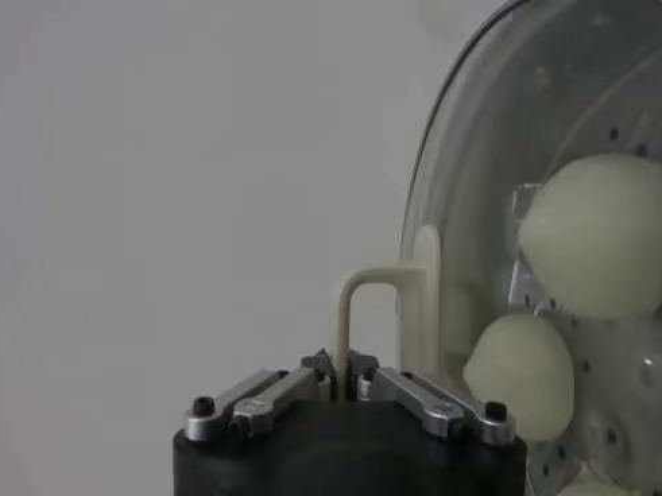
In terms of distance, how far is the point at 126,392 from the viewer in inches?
19.66

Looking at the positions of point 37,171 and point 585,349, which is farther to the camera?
point 37,171

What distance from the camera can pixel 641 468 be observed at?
0.673 ft

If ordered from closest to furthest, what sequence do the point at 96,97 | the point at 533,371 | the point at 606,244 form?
the point at 606,244 < the point at 533,371 < the point at 96,97

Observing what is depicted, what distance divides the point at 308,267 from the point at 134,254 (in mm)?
200

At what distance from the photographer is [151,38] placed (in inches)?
19.68

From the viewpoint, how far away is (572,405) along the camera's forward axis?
9.49 inches

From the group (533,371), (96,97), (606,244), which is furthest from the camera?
(96,97)

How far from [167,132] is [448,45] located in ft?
1.106

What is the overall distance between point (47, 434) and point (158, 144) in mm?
355

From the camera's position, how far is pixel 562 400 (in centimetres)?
23.4

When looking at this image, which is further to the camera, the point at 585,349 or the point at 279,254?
the point at 279,254

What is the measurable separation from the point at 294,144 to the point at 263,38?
0.127m

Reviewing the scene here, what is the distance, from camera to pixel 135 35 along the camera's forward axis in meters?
0.500

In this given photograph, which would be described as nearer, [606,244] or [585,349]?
[606,244]

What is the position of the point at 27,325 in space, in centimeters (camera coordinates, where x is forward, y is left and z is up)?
(49.9, 35.1, -8.9)

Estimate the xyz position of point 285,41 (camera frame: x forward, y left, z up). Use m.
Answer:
(0.502, 0.052, 0.235)

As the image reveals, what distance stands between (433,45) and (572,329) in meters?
0.380

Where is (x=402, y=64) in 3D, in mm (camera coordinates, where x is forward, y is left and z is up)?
(508, -81, 210)

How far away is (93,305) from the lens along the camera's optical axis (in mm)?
502

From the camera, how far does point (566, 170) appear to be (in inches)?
8.77

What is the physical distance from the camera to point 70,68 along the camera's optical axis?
0.500 metres

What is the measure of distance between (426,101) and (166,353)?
0.414 meters
